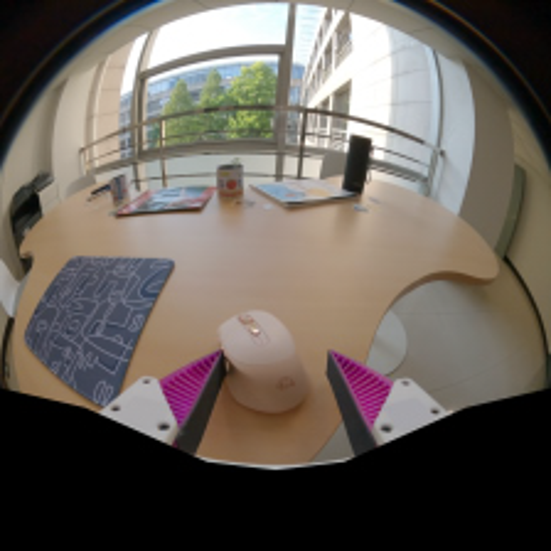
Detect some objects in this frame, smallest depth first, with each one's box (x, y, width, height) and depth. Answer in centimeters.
- printed mug: [216, 165, 28, 32]; 51.5 cm
- colorful magazine: [116, 187, 100, 29]; 54.1 cm
- printed mug: [111, 175, 19, 29]; 56.1 cm
- colorful magazine: [251, 180, 108, 27]; 57.3 cm
- black rectangular speaker: [342, 135, 29, 59]; 59.4 cm

